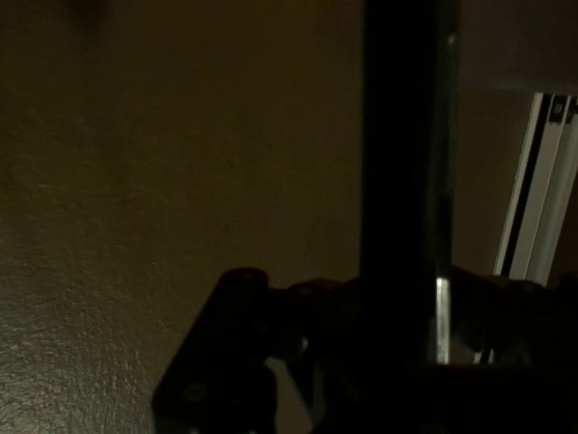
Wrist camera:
- Estimate the camera's range to point (129, 133). [cm]
- 25.7cm
- Estimate the camera's range to point (499, 242). [cm]
- 104.7cm
- Estimate the camera's range to point (310, 19). [cm]
- 32.9cm
- Estimate the camera's range to point (281, 128). [cm]
- 34.2cm
- Estimate the camera's range to point (115, 72). [cm]
- 24.1cm
